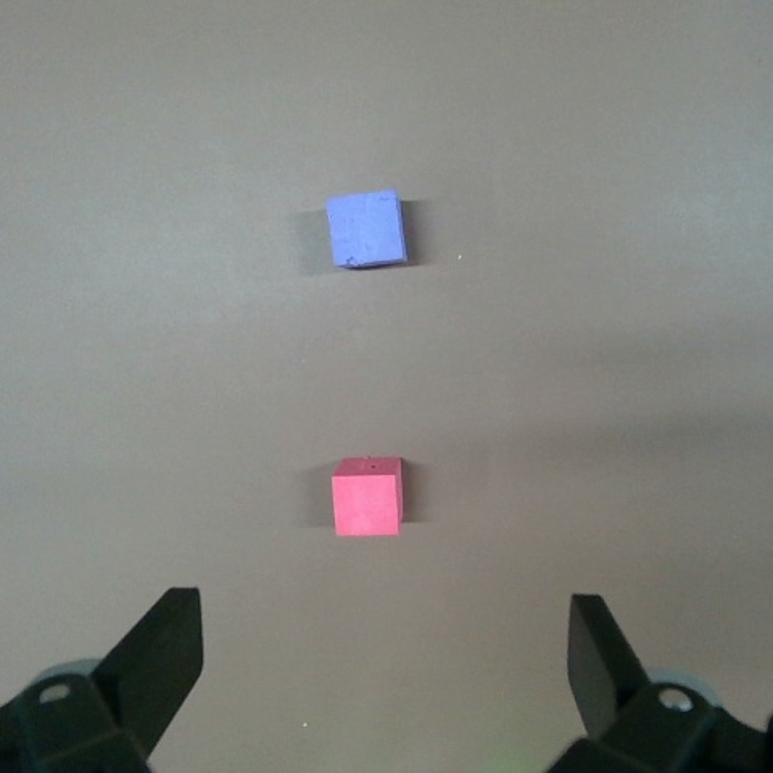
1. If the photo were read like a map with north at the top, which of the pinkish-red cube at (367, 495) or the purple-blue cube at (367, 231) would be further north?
The purple-blue cube
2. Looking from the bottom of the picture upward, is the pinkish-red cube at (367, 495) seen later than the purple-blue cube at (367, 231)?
No
